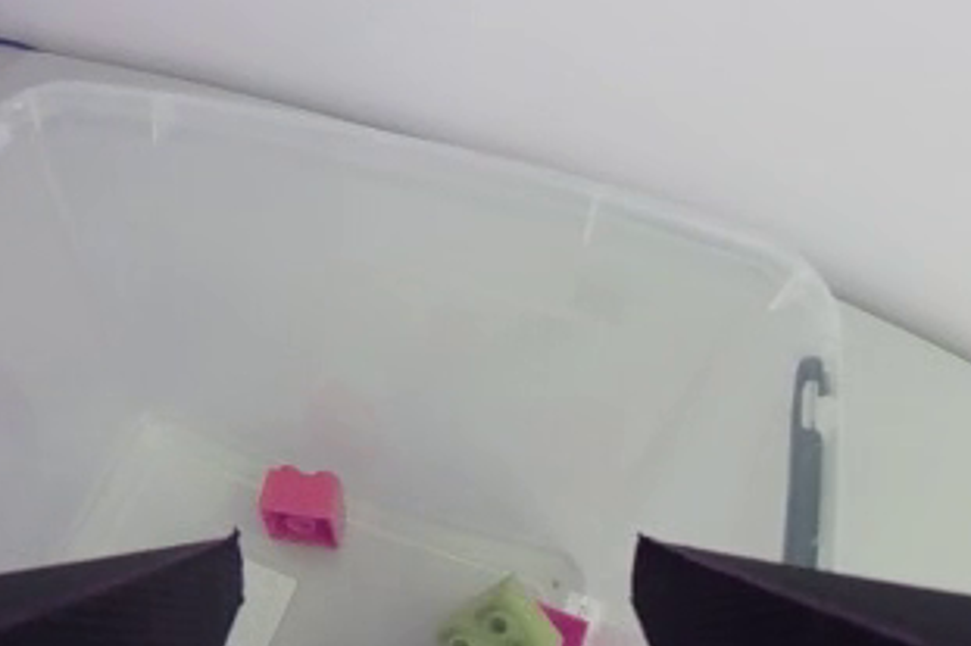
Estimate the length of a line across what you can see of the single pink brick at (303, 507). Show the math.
Physical size ≈ 3.6 cm
Edge pixels: (257, 500), (343, 514)
Size in the image = sqrt((343 - 257)^2 + (514 - 500)^2) = 87 px
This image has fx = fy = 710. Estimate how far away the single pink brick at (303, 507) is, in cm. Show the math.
Distance = focal length * physical size / size in the image = 710 * 3.6 / 87 = 29.4 cm
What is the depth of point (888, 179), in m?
0.359
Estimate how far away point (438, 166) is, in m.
0.195
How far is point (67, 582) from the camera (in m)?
0.070
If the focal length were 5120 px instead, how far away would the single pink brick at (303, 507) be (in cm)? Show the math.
Distance = focal length * physical size / size in the image = 5120 * 3.6 / 87 = 211.9 cm
